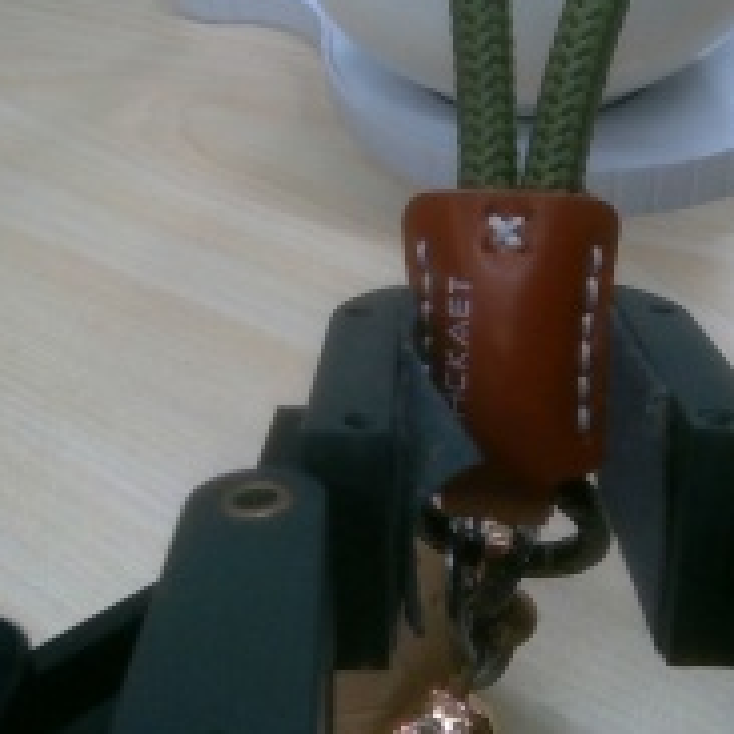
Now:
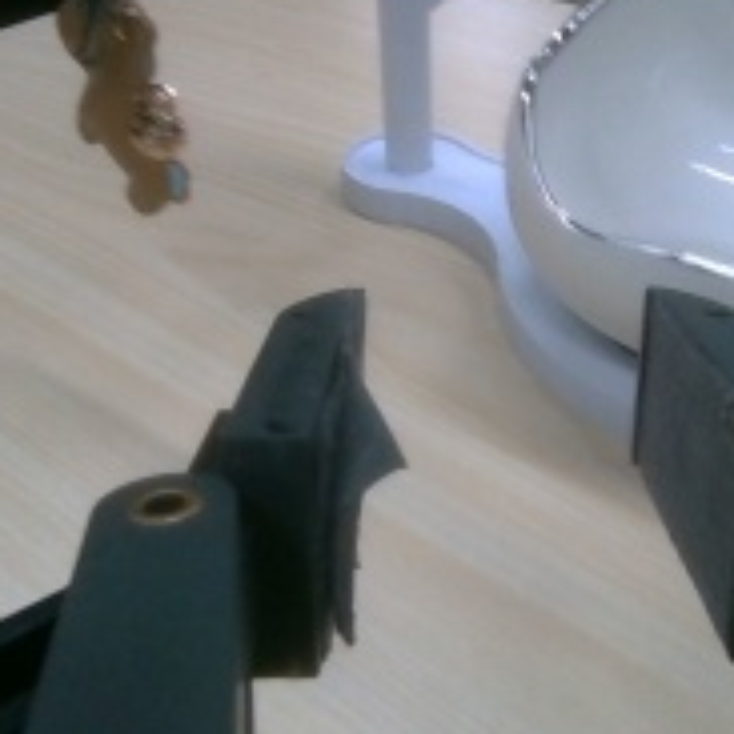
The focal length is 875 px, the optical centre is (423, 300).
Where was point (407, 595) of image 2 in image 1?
[212, 377]
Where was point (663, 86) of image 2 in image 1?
out of view
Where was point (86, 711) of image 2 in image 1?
on the gripper
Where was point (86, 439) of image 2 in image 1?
out of view
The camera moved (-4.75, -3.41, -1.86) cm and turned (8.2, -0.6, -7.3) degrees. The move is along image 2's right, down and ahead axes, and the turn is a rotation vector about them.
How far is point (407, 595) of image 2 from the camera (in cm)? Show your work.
Match in image 1: (212, 377)
Lens distortion: small
Corrected for the turn = (212, 377) rotated by (-8.2, 0.6, 7.3) degrees = (201, 477)
Shift in x = 201 − 407 = -206 px
Pixels from centre = 201 − 423 = -222 px
Depth = (focal length × move right − pixels from centre × move ahead) ÷ shift = (875 × (-4.75) − (-222) × (-1.86)) ÷ (-206) = (-4156.25 − 412.92) ÷ (-206) = -4569.17 ÷ (-206) = 22.2 cm
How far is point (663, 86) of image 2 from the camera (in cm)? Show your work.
Match in image 1: out of view, so can't triangulate
Estimated depth ≈ 28.9 cm
